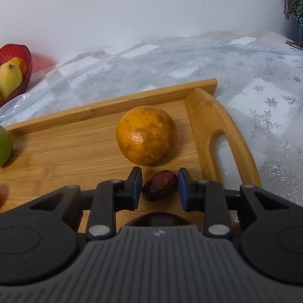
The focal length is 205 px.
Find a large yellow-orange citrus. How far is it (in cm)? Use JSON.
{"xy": [146, 135], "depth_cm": 16.2}
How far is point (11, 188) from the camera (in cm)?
20.0
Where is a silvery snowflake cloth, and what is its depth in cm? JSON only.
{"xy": [299, 125], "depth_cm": 19.7}
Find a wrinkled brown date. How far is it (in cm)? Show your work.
Position in the image: (159, 185)
Edges: (145, 199), (175, 174)
Size in the image = √((175 − 145)² + (199 − 174)²) = 39 px
Actual size ≈ 2.8 cm
Distance = focal length × actual size ÷ size in the image = 205 × 2.8 ÷ 39 = 14.7 cm
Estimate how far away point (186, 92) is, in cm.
24.1
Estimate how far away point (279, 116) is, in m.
0.21
